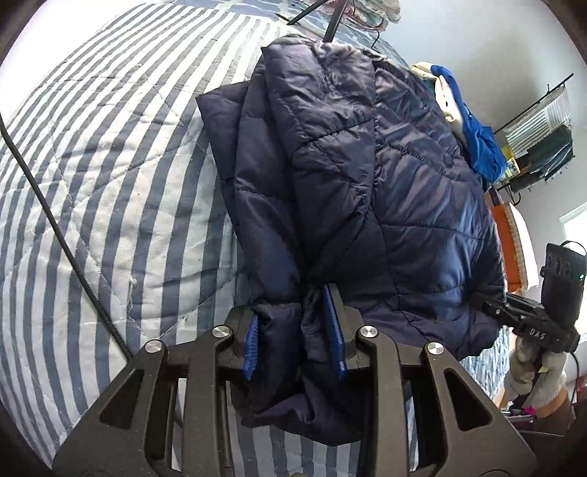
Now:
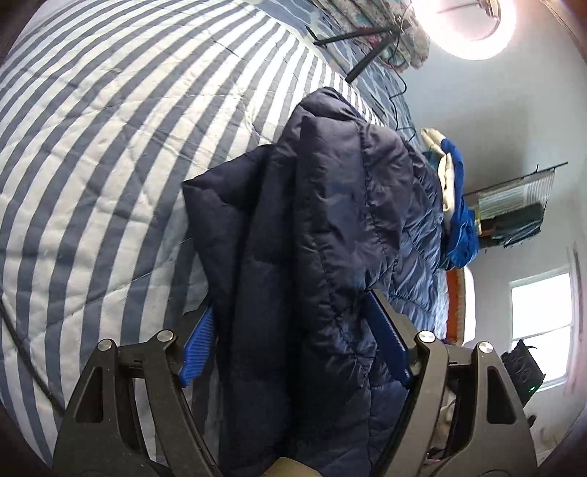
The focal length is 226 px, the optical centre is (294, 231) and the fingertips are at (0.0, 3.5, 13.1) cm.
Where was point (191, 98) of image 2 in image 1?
[195, 67]
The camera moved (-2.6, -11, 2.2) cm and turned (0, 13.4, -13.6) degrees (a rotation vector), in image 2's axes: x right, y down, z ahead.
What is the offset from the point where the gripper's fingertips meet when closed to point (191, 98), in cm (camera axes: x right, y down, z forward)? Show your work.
Same point in image 1: (195, 67)
Lens distortion: too large to triangulate
Depth by eye ~ 14.0 cm
Right of the camera ~ -8.0 cm
Down from the camera ~ -10.4 cm
Offset = (right, down, depth) - fingertips = (-8.0, -10.4, 14.0) - (0.0, 3.5, 13.1) = (-8.0, -13.9, 0.9) cm
Would closing now pinch that exact spot? no
